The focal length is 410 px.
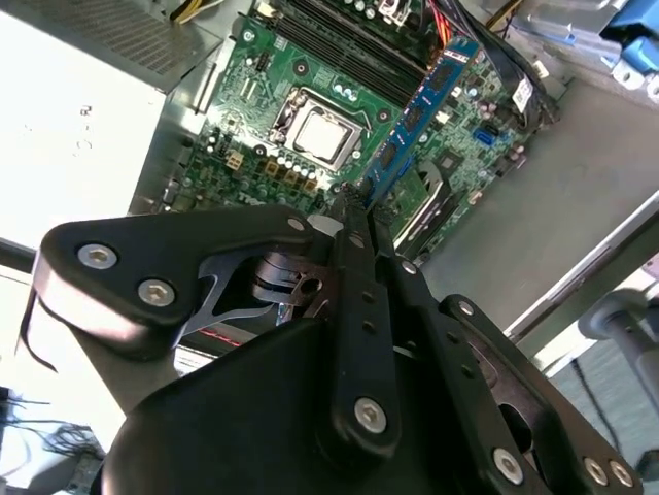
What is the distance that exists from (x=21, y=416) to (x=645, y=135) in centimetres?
234.2

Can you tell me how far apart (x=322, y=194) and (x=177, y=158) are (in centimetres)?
12.7

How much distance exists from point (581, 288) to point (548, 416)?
0.18 meters

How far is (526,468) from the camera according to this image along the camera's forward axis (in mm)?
66

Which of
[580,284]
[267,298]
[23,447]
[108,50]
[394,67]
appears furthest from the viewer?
[23,447]

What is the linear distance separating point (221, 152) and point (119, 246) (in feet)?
0.88

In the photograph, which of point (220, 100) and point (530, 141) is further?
point (530, 141)

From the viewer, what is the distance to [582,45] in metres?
0.20

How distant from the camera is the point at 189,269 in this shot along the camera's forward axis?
82 mm

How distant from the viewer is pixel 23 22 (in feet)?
0.52

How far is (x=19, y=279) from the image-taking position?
0.22 meters

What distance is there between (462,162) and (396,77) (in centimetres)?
9.6

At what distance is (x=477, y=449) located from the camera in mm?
64

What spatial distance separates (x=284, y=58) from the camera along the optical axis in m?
0.30

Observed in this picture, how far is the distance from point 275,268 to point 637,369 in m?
0.50

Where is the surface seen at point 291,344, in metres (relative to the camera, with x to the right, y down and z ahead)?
(-0.007, 0.019, 0.079)

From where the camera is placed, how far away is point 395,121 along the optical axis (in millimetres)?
331

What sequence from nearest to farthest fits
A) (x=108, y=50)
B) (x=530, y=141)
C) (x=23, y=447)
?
(x=108, y=50) < (x=530, y=141) < (x=23, y=447)

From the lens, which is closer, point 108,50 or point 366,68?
point 108,50

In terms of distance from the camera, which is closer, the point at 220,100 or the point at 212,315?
the point at 212,315

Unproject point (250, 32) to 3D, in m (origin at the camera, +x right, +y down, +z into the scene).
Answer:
(-0.055, -0.152, 0.290)

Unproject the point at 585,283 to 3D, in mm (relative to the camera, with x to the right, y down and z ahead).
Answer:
(149, 22, 234)

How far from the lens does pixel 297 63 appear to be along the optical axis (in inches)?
11.94
